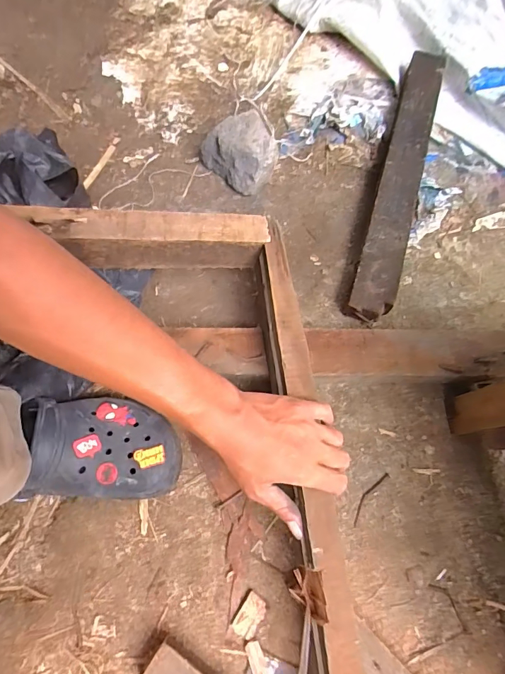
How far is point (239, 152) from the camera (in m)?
0.577
